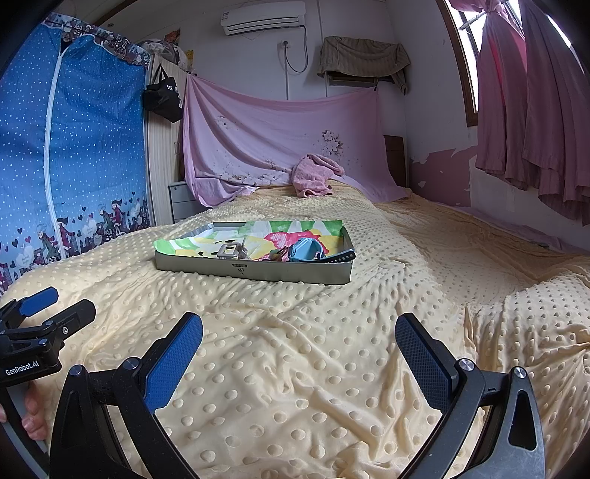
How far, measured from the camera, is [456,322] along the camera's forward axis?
0.755ft

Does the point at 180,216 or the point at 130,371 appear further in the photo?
the point at 180,216

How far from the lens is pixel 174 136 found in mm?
1524

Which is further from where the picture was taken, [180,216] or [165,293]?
[180,216]

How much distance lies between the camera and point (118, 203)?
36.45 inches

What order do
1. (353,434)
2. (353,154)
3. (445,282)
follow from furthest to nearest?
(353,154)
(445,282)
(353,434)

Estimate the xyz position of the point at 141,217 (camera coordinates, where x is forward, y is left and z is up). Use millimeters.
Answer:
(1128, 902, 140)

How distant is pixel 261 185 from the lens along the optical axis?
1.50 m

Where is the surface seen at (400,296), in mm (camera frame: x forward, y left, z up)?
(278, -141, -75)

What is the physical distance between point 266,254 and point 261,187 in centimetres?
113.2

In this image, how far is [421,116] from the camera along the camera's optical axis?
1414 mm

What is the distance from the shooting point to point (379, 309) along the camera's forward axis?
25.8cm

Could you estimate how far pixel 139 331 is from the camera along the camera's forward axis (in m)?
0.22

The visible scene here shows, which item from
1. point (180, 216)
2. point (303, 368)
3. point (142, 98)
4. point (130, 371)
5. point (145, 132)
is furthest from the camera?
point (180, 216)

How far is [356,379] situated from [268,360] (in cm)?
8.2

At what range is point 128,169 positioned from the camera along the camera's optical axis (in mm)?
997

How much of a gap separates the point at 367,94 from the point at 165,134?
1700mm

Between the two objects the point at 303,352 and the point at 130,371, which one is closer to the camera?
the point at 130,371

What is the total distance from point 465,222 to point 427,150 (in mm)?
853

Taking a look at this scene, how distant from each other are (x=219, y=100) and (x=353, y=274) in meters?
1.97

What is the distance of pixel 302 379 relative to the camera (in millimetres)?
172

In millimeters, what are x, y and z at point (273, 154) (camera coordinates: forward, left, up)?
(1699, 167, 665)

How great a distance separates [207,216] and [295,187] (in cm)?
77.3
